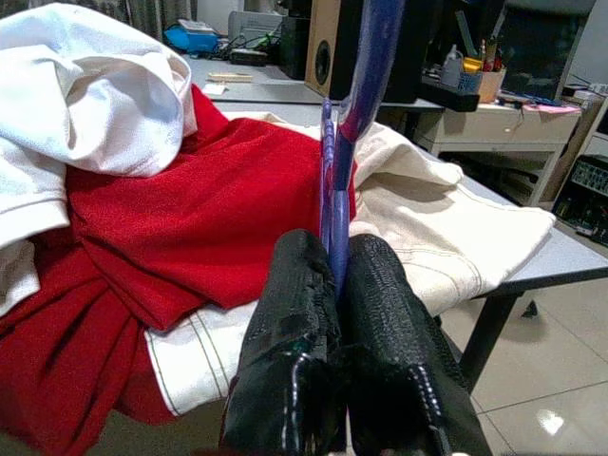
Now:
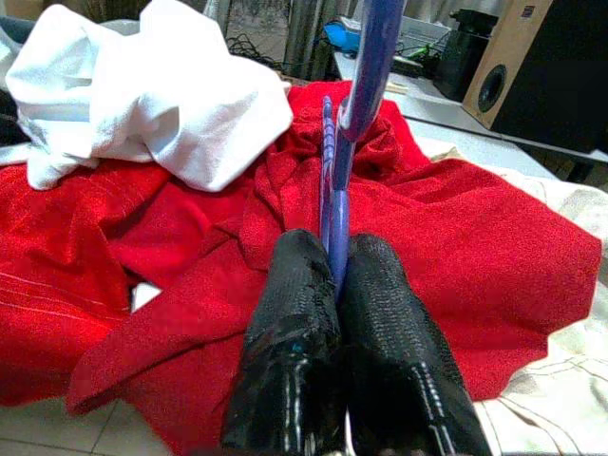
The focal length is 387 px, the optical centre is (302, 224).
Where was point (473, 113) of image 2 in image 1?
[314, 87]
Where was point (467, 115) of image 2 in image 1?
[310, 90]
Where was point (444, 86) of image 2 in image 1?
[288, 69]
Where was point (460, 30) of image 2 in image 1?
[289, 16]
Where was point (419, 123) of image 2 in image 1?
[265, 105]
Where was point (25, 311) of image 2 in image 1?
out of view
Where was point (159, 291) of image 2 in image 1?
out of view
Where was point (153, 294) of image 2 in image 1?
out of view
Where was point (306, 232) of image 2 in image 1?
on the gripper
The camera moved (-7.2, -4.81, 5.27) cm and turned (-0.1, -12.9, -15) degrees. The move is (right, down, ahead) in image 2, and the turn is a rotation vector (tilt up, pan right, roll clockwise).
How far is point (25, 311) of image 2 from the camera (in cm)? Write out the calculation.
Same point in image 1: out of view, so can't triangulate
Depth: about 21.2 cm
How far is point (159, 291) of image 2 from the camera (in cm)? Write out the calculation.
Same point in image 1: out of view, so can't triangulate
Depth: about 23.7 cm
